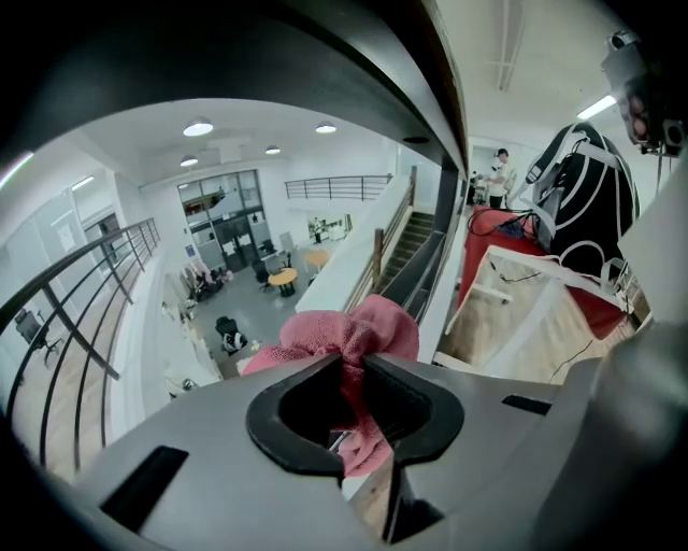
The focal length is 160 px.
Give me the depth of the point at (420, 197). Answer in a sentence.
The estimated depth of the point at (420, 197) from the camera is 5.54 m.
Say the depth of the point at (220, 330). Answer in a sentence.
The point at (220, 330) sits 3.15 m from the camera.
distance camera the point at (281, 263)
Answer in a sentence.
From the viewpoint of this photo, the point at (281, 263) is 7.82 m away.
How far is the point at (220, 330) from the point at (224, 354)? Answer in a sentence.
A straight line from the point at (220, 330) to the point at (224, 354) would be 1.05 m long.
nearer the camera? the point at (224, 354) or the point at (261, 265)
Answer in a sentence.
From the camera's viewpoint, the closer of the point at (224, 354) and the point at (261, 265) is the point at (224, 354).
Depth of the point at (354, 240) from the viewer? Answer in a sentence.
The camera sees the point at (354, 240) at a depth of 2.85 m.
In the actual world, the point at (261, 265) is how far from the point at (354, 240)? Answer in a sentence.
A string stretched from the point at (261, 265) to the point at (354, 240) would measure 4.62 m.
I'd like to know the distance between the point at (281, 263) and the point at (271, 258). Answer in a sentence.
The Euclidean distance from the point at (281, 263) to the point at (271, 258) measures 0.94 m.
